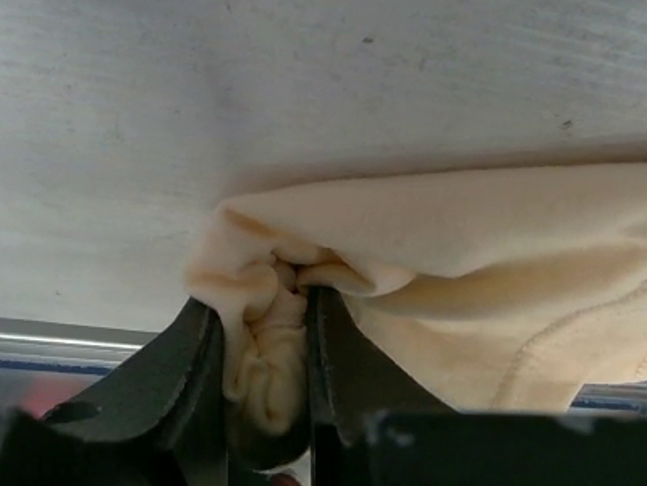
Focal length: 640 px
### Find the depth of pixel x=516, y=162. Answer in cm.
Roughly 10.9 cm from the viewpoint.

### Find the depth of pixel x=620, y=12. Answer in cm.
That's 7.4 cm.

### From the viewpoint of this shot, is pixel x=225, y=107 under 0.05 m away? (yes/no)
No

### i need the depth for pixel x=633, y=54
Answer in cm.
It's roughly 8.1 cm from the lens.

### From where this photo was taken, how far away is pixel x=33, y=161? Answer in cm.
Its depth is about 11.2 cm.

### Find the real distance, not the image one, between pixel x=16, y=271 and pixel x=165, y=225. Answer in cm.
6.1 cm

